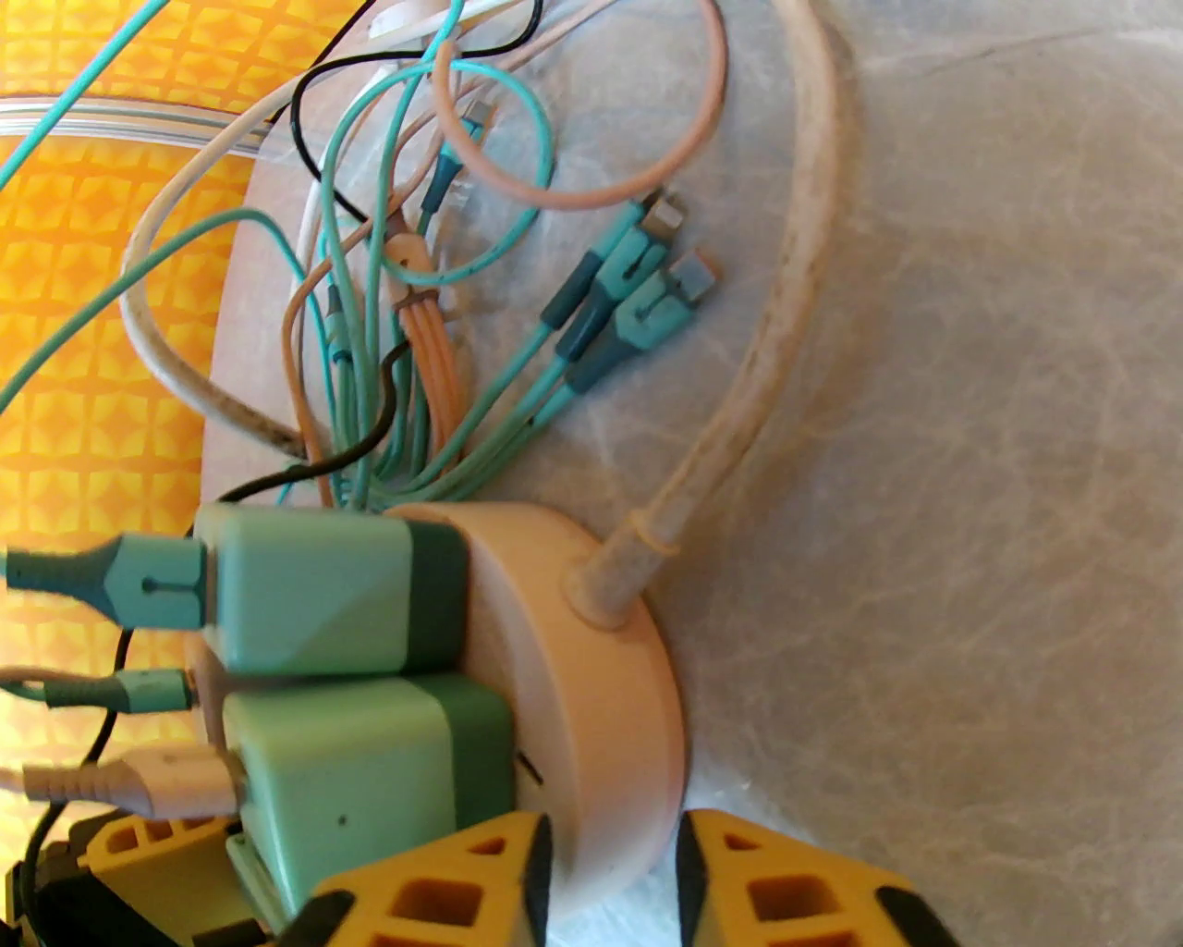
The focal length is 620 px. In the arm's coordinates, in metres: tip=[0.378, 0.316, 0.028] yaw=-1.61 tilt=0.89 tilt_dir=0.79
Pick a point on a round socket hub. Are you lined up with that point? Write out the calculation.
Round socket hub: pixel (591, 666)
Spot straight below the gripper: (626, 808)
Gap right in the picture ≈ -0.007 m
Gap up in the picture ≈ 0.024 m
Picture right, in the arm's axes = (cos(yaw), sin(yaw)) = (cos(-1.61), sin(-1.61)) = (-0.039, -0.999)
Picture up, in the arm's axes = (-sin(yaw), cos(yaw)) = (0.999, -0.039)
Move = gap right × picture right + gap up × picture up = -0.007 × (-0.039, -0.999) + 0.024 × (0.999, -0.039) = (0.024, 0.006) m
Target = tip + move = (0.378, 0.316) + (0.024, 0.006) = (0.402, 0.322) m
Distance to move = √(0.024² + 0.006²) = 0.025 m
Lined up (within 0.02 m)? 0.025 ≥ 0.02, so no
